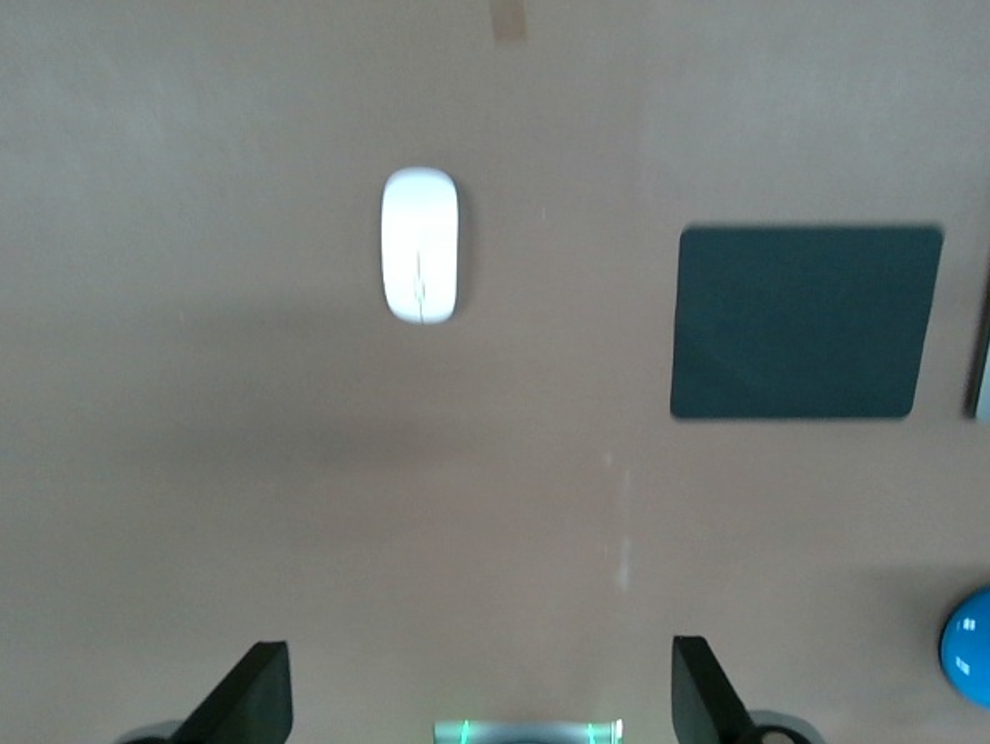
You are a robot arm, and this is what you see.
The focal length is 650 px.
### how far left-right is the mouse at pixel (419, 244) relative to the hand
7 cm left

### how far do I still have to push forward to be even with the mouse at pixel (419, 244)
35 cm

